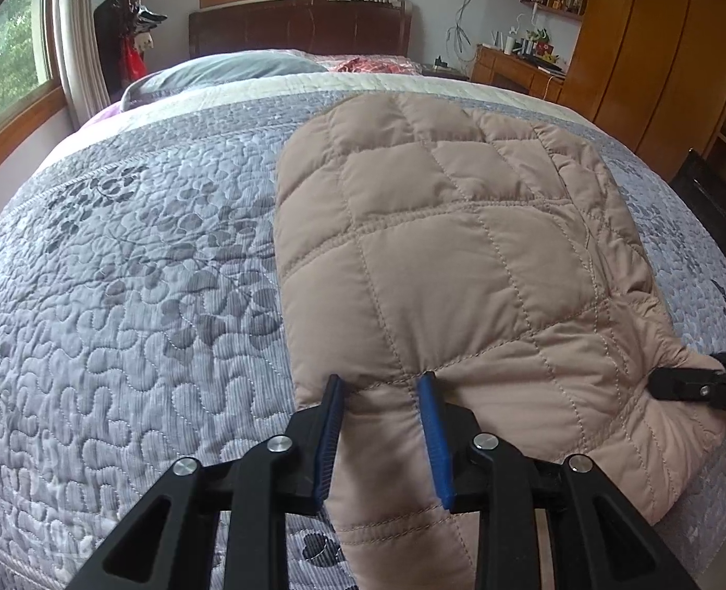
> Depth check: is point (623, 295) in front of point (509, 110) from the camera's point of view?
yes
> Camera distance of point (465, 442), in cm? Digits only.
7.6
> Guess how far point (359, 48) is from the lens. Use cm. Digits only.
202.4
> Work out how far point (174, 100) is from the camera's viewpoint. Use cm. Digits only.
51.1
